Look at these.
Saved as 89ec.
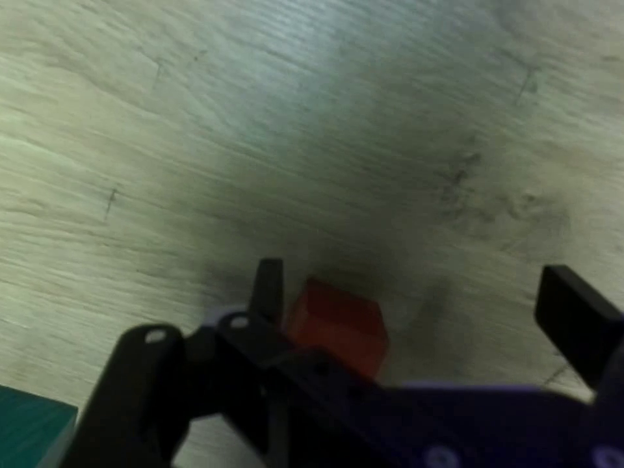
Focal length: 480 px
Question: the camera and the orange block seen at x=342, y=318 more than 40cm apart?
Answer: no

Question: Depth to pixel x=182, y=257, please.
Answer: 23cm

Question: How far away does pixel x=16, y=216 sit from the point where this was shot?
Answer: 23cm

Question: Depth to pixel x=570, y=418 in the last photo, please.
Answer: 9cm

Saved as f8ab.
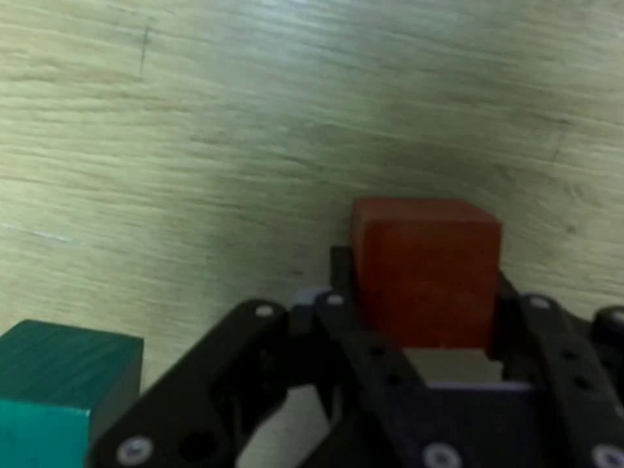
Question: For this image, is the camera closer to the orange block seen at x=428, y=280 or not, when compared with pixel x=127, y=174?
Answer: yes

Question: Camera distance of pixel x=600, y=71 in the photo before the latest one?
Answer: 21cm

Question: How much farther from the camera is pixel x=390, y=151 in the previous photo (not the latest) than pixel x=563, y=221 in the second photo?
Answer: 4cm

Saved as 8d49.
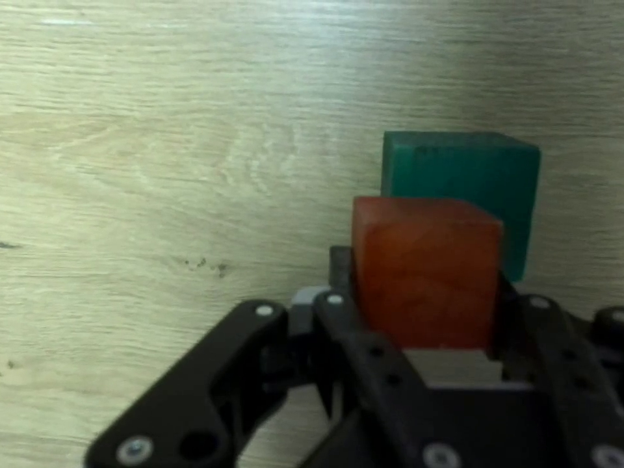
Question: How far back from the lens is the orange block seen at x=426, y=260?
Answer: 13cm

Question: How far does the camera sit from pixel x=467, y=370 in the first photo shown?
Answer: 25cm

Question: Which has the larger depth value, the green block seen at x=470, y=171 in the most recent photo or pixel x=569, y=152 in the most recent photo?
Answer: pixel x=569, y=152 in the most recent photo

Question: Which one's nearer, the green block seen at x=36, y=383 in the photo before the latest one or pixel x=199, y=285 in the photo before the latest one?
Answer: the green block seen at x=36, y=383 in the photo before the latest one

